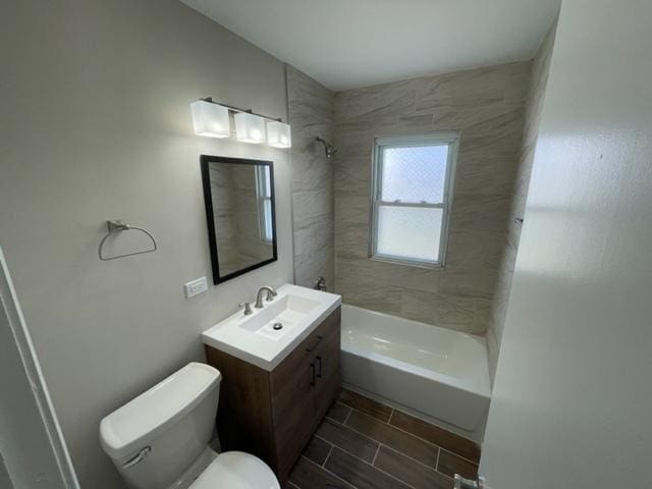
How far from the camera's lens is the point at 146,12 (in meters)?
1.04

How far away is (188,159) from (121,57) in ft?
1.39

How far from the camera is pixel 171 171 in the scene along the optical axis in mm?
1176

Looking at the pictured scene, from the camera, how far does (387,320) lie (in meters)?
2.60

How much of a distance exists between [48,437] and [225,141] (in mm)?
1406

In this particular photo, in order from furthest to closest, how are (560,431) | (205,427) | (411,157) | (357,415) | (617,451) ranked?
(411,157) > (357,415) > (205,427) > (560,431) > (617,451)

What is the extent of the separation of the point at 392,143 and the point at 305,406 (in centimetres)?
221

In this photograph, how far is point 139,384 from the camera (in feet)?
3.74

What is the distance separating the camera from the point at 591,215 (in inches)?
14.7

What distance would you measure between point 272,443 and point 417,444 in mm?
980

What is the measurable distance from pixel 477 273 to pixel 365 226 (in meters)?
1.08

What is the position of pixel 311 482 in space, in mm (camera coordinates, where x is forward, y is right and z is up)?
(1438, -85, -1363)

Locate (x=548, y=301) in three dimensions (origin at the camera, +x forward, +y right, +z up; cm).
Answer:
(51, 45, -11)

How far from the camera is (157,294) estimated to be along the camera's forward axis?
117 cm

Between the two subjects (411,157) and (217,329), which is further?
(411,157)

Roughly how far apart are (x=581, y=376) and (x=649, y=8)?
0.46 m

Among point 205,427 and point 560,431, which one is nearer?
point 560,431

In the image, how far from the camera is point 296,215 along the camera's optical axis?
2066 millimetres

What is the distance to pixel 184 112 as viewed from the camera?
1.20 metres

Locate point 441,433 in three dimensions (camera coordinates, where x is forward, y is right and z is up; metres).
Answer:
(1.73, 0.79, -1.30)

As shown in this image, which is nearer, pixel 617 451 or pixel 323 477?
pixel 617 451

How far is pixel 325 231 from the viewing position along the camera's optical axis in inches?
100

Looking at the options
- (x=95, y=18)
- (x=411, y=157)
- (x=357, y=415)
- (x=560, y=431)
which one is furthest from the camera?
(x=411, y=157)
